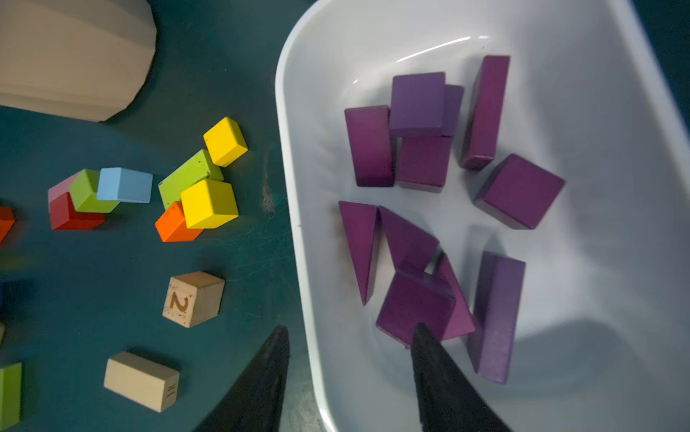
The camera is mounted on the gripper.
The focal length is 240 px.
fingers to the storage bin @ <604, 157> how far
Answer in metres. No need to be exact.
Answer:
approximately 0.15 metres
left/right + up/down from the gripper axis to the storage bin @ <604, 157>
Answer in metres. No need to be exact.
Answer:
0.13 metres to the right, 0.05 metres up
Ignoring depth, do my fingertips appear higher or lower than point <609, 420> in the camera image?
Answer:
higher
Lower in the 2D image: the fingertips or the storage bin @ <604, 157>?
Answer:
the fingertips
